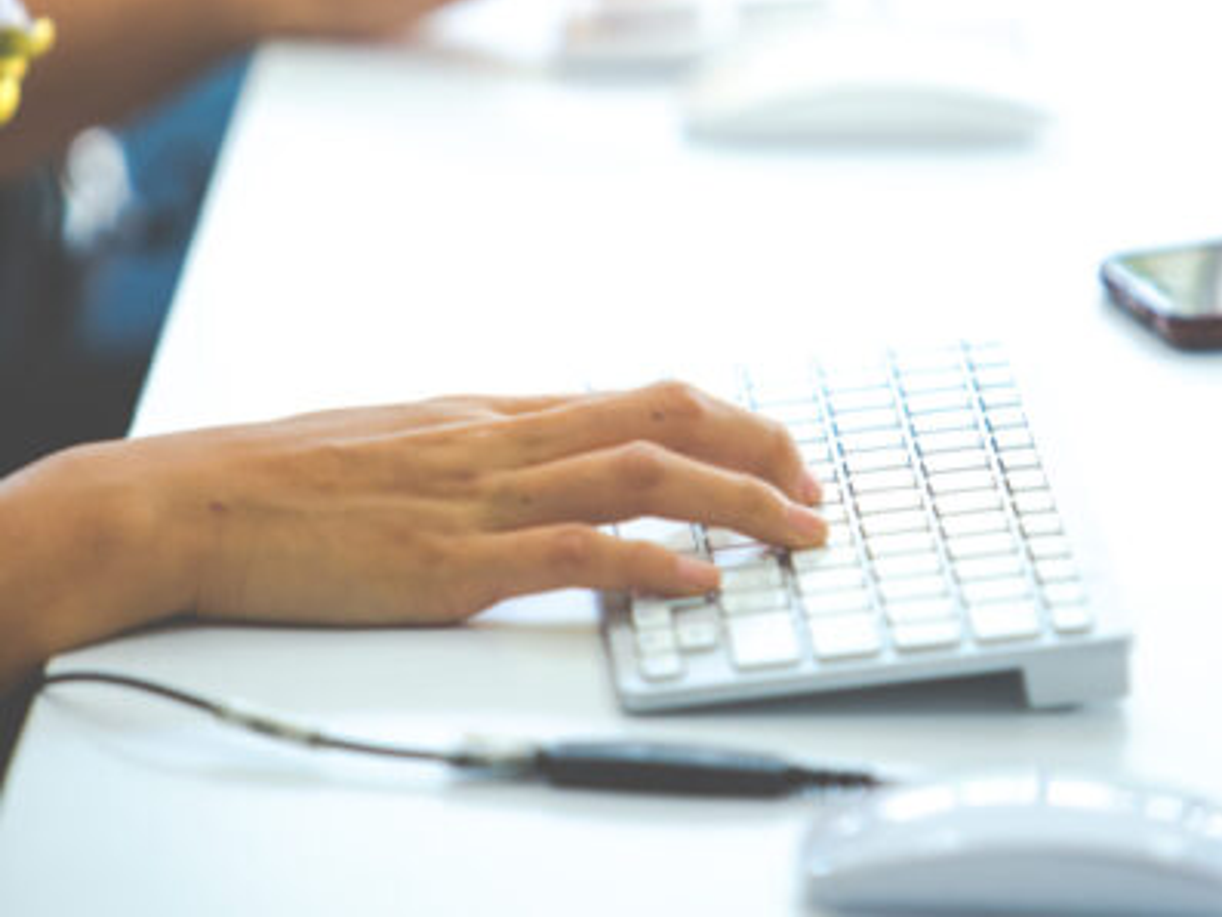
In camera coordinates, the white keyboard at pixel (894, 552) has a depth of 0.819 metres.
The range from the camera to the white computer mouse at pixel (860, 87) is 1.046 metres.
The segment joining the white computer mouse at pixel (860, 87) and the black cable at pixel (521, 758) has a length of 0.321 metres.
The black cable at pixel (521, 758) is at a depth of 0.775 metres.
As the crow flies, point (315, 180) to the white keyboard at pixel (894, 552) is 0.285 metres.
From the viewpoint of this photo, point (260, 155) is 1.060 metres away.
Point (47, 395) is at a depth of 1.333 metres.
Seen from the camera, point (315, 180) lies at a depth of 1.043 metres.
